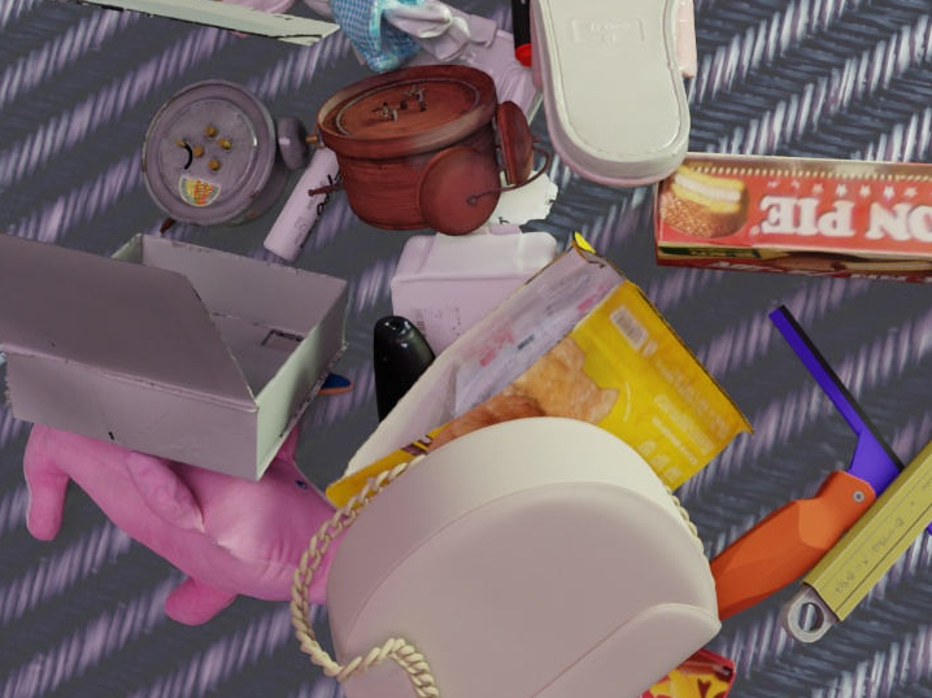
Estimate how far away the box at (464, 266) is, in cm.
80.7
